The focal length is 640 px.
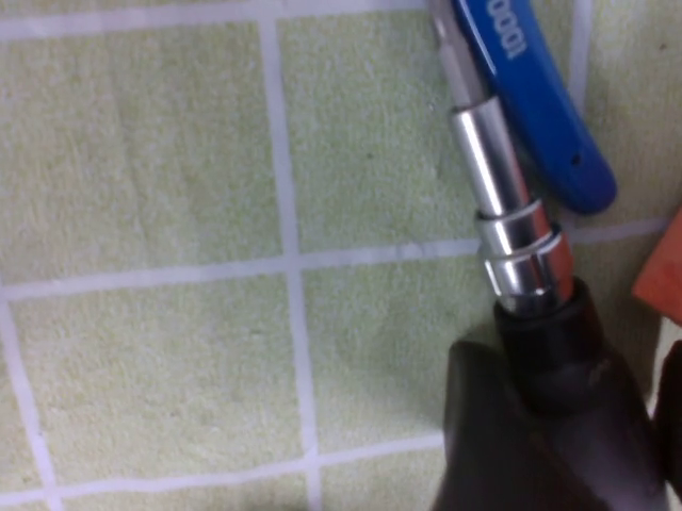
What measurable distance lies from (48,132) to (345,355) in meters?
0.06

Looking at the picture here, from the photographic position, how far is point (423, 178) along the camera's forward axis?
10.6 cm

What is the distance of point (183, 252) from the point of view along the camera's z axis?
10.7 cm

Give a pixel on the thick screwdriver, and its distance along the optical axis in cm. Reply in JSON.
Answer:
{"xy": [506, 229], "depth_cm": 10.1}

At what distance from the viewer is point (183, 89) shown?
99mm

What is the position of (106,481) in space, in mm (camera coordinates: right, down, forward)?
(-42, 39, 119)

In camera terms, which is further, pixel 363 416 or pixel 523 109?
pixel 363 416

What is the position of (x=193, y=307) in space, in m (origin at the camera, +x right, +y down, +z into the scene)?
(-0.024, 0.006, 0.110)

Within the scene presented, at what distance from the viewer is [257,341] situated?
0.370 ft

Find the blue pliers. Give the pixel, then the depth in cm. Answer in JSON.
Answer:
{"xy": [537, 100], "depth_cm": 9.7}

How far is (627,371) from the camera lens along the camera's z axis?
0.10m

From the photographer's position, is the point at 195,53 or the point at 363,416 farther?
the point at 363,416

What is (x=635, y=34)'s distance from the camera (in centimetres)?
10.2

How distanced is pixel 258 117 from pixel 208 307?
0.108 ft

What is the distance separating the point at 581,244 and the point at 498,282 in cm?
1.9

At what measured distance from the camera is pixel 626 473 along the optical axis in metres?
0.10

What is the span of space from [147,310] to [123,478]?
33mm

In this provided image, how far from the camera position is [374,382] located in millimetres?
117
